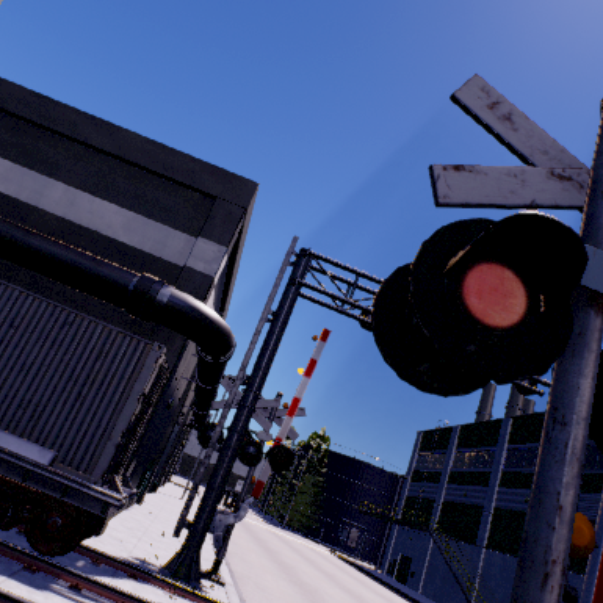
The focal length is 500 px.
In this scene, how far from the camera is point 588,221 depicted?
2.87 metres

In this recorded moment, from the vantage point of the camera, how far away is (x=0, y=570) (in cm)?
685

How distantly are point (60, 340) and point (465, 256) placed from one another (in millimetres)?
8237

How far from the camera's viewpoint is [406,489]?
53.8m

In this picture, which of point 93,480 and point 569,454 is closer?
point 569,454

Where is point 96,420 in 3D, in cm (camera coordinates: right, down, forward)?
(-364, 211, 847)

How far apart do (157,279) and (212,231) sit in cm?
277

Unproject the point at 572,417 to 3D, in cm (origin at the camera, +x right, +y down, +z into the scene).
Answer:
(122, 53, 241)

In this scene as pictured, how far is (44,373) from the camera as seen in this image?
8493 millimetres

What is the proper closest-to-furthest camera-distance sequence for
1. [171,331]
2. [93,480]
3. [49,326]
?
[93,480] < [49,326] < [171,331]

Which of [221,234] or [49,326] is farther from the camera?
[221,234]

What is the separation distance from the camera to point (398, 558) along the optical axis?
49.5 m

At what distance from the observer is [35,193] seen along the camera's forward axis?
1436cm

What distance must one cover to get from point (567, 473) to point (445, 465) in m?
49.2

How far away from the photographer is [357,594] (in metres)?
25.9

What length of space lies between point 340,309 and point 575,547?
12133 millimetres

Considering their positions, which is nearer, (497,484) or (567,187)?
(567,187)

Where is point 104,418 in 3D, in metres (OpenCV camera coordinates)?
(-3.50, 2.08, 8.48)

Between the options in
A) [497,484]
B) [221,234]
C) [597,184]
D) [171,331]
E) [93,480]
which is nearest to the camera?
[597,184]

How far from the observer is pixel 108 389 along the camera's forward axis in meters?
8.67

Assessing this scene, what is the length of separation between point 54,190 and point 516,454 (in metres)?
37.0

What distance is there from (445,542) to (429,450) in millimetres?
13844

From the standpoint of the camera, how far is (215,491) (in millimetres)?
11648
